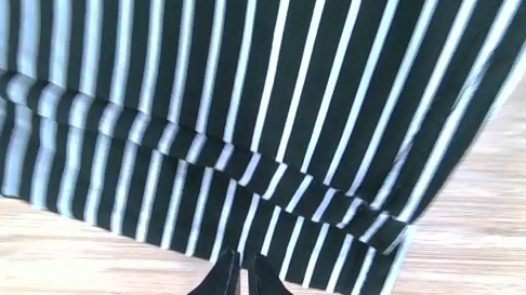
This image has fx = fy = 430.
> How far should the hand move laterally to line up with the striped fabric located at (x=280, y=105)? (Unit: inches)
0.5 inches to the right.
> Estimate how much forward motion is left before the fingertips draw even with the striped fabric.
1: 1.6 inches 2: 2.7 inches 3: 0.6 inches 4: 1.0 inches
1
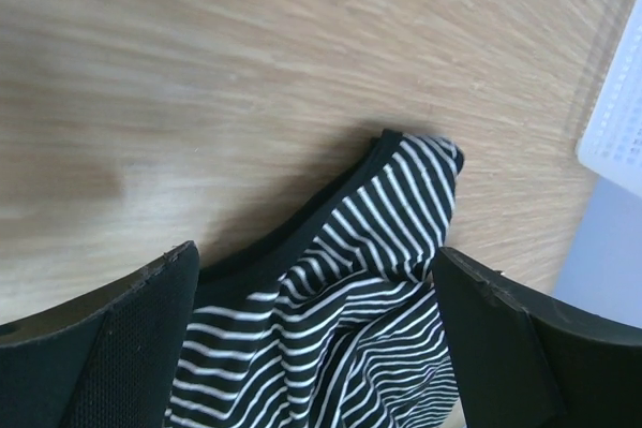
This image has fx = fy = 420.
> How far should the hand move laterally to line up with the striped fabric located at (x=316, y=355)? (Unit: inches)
0.1 inches to the left.
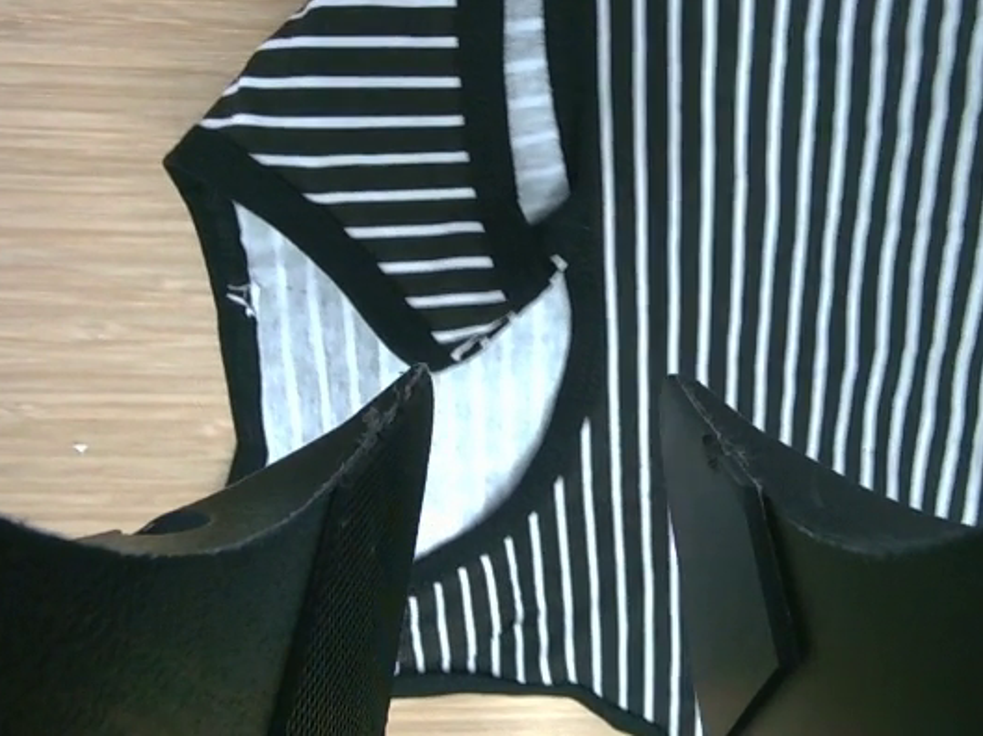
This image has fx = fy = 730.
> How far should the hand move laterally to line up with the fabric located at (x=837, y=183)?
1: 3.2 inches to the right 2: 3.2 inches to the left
1
